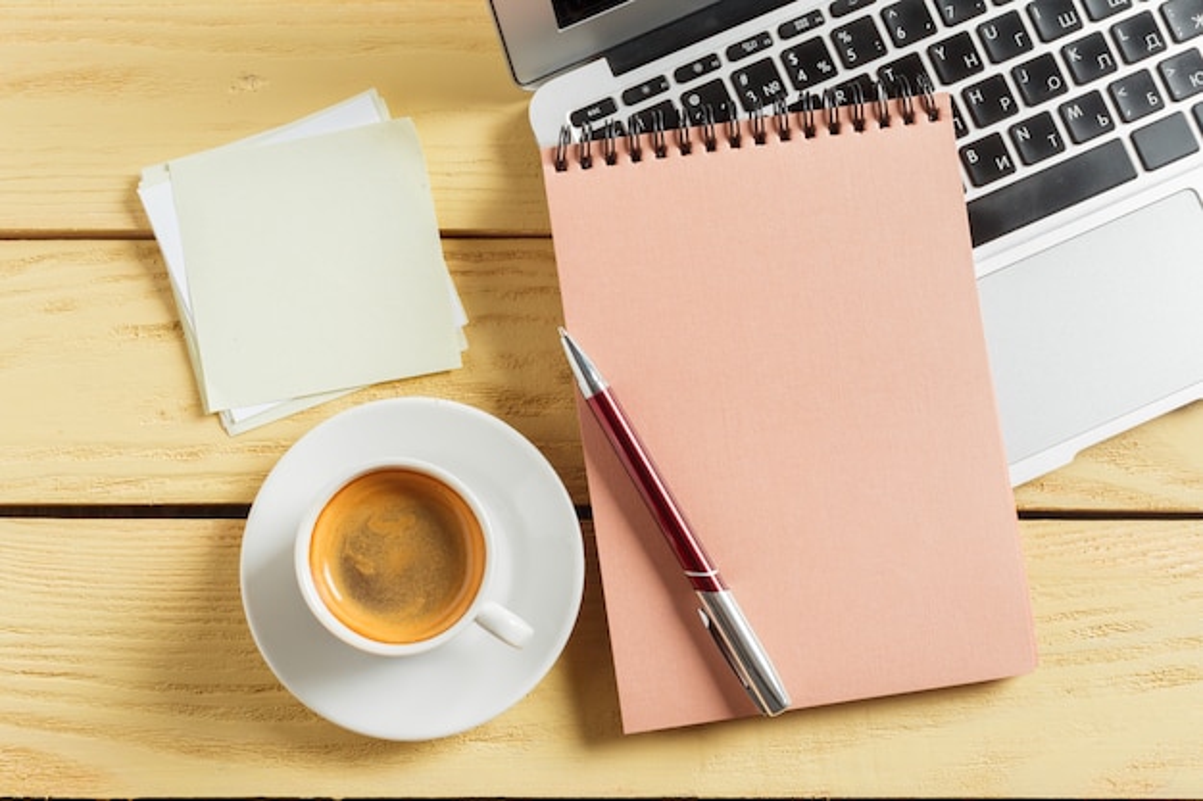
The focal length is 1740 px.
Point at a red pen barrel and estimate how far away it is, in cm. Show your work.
Position in the image: (656, 494)
Opposite edges: (596, 394), (713, 590)
Size in the image = √((713 - 596)² + (590 - 394)²) = 228 px
Real size ≈ 7.5 cm
Distance from the camera = focal length · real size / size in the image = 1740 · 7.5 / 228 = 57.2 cm
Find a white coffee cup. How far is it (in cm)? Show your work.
Position in the image: (402, 559)
Opposite edges: (306, 511), (533, 632)
Size in the image = √((533 - 306)² + (632 - 511)²) = 257 px
Real size ≈ 8.4 cm
Distance from the camera = focal length · real size / size in the image = 1740 · 8.4 / 257 = 56.9 cm
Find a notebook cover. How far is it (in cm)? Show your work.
Position in the image: (798, 415)
Opposite edges: (746, 127), (856, 698)
Size in the image = √((856 - 746)² + (698 - 127)²) = 581 px
Real size ≈ 19.4 cm
Distance from the camera = focal length · real size / size in the image = 1740 · 19.4 / 581 = 58.1 cm
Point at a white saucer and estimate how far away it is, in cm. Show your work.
Position in the image: (469, 655)
Opposite edges: (312, 709), (523, 440)
Size in the image = √((523 - 312)² + (709 - 440)²) = 342 px
Real size ≈ 11.4 cm
Distance from the camera = focal length · real size / size in the image = 1740 · 11.4 / 342 = 58.0 cm
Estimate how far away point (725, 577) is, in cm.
58.2
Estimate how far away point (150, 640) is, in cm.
59.9
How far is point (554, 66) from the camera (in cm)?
58.4
